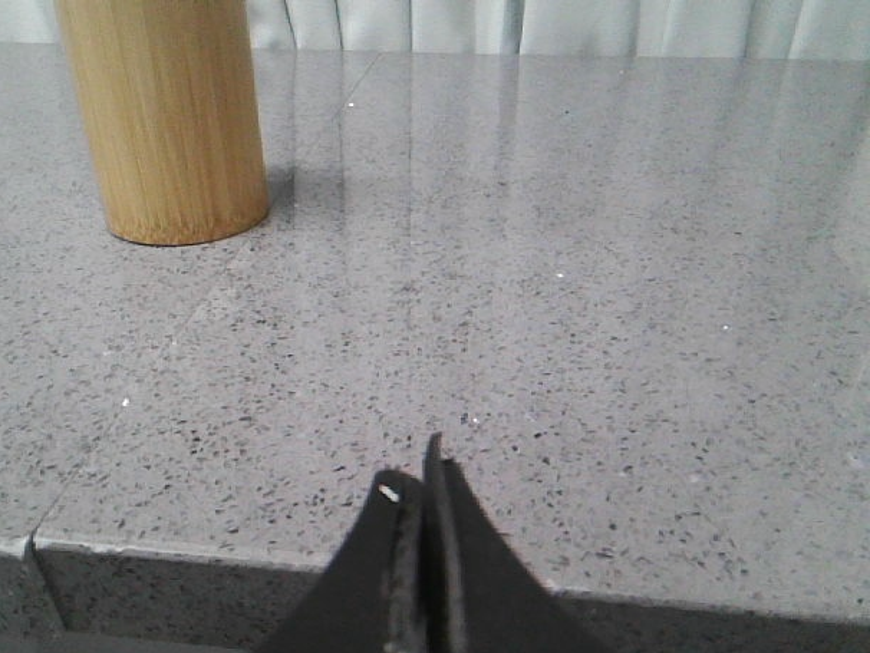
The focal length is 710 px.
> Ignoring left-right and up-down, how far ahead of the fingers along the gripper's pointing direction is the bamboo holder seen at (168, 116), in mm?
219
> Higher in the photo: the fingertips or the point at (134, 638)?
the fingertips
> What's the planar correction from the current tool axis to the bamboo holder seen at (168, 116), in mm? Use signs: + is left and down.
[106, -49]
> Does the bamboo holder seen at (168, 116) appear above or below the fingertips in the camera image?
above
